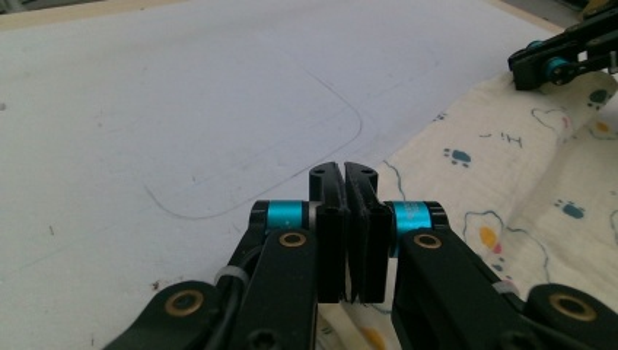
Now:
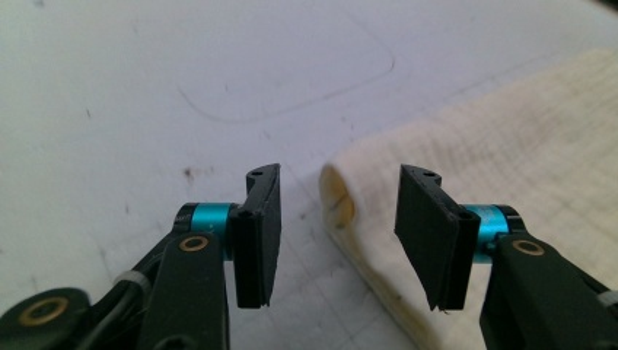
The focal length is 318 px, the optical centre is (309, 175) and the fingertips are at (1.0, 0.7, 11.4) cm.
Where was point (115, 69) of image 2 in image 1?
[80, 173]
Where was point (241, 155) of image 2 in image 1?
[211, 256]
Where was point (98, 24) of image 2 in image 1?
[62, 123]
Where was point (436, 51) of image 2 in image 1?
[402, 106]
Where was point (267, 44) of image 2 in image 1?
[232, 120]
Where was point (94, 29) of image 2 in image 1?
[57, 130]
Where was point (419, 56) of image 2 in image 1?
[385, 114]
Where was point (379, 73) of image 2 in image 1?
[347, 139]
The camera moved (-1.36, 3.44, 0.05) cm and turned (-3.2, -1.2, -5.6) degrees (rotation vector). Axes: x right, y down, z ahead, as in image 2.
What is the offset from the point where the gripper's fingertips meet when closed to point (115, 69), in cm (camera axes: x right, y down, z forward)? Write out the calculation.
Same point in image 1: (80, 173)
Lens distortion: small
Corrected for the turn = (80, 173) rotated by (3.2, 1.2, 5.6) degrees = (91, 134)
Shift in y = 134 - 69 = 65 px
Pixels from centre = 134 - 175 = -41 px
Depth = (focal length * move down - pixels from centre * move ahead) / shift = (318 * 3.44 - (-41) * 0.05) / 65 = (1093.92 - (-2.05)) / 65 = 1095.97 / 65 = 16.9 cm
Right of the camera = (x - centre x) * depth / focal length = (115 - 309) * 16.9 / 318 = -10.3 cm
Down from the camera = (y - centre y) * depth / focal length = (69 - 175) * 16.9 / 318 = -5.6 cm
From the fingertips = (right, down, depth) - fingertips = (-10.3, -5.6, 16.9) - (1.0, 0.7, 11.4) = (-11.3, -6.3, 5.5) cm
Between the fingers? no
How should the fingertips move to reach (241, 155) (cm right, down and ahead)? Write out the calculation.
Same point in image 1: (211, 256)
Lens distortion: small
Corrected for the turn = (211, 256) rotated by (3.2, 1.2, 5.6) degrees = (213, 228)
Shift in y = 228 - 155 = 73 px
Pixels from centre = 228 - 175 = 53 px
Depth = (focal length * move down - pixels from centre * move ahead) / shift = (318 * 3.44 - 53 * 0.05) / 73 = (1093.92 - 2.65) / 73 = 1091.27 / 73 = 14.9 cm
Right of the camera = (x - centre x) * depth / focal length = (241 - 309) * 14.9 / 318 = -3.2 cm
Down from the camera = (y - centre y) * depth / focal length = (155 - 175) * 14.9 / 318 = -0.9 cm
From the fingertips = (right, down, depth) - fingertips = (-3.2, -0.9, 14.9) - (1.0, 0.7, 11.4) = (-4.2, -1.6, 3.5) cm
Between the fingers? no
